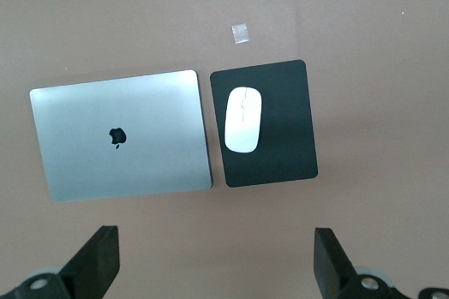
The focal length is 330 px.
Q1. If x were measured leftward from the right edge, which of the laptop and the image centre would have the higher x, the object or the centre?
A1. the object

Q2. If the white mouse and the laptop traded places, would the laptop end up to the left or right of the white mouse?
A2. right

